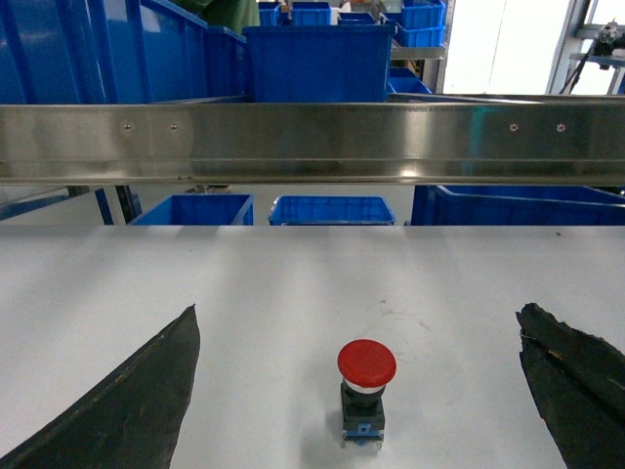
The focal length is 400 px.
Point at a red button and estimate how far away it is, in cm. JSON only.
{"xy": [367, 365], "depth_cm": 25.3}
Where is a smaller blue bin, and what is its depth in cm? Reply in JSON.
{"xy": [291, 209], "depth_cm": 156.8}
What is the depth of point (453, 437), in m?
0.288
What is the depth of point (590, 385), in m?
0.075
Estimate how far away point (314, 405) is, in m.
0.313
